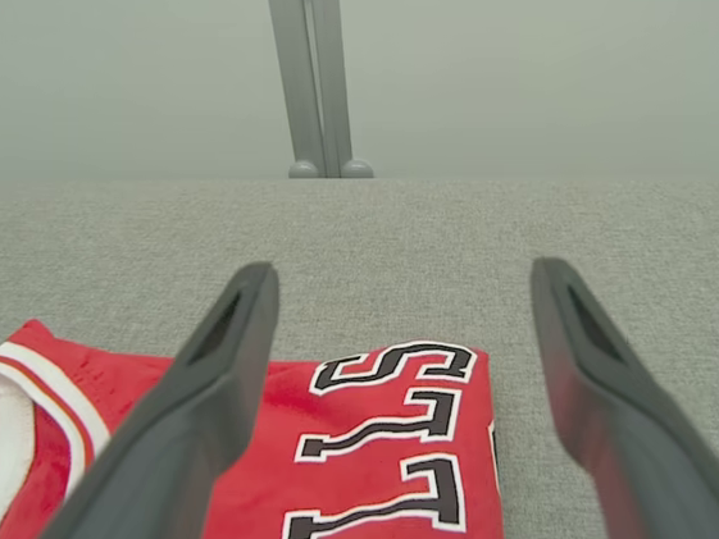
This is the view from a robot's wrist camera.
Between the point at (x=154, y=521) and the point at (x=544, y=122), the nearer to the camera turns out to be the point at (x=154, y=521).
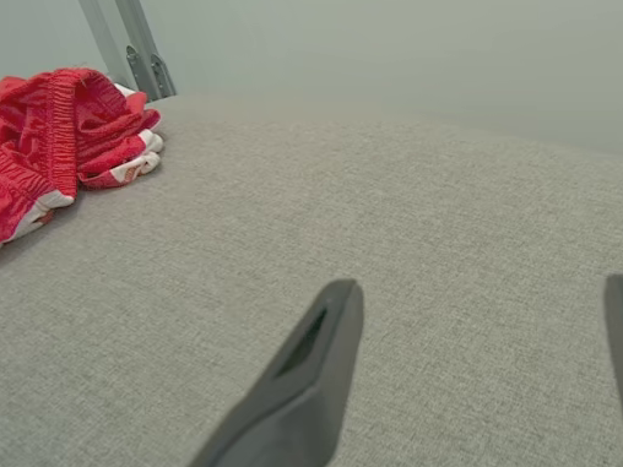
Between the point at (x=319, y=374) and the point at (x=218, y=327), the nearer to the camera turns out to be the point at (x=319, y=374).
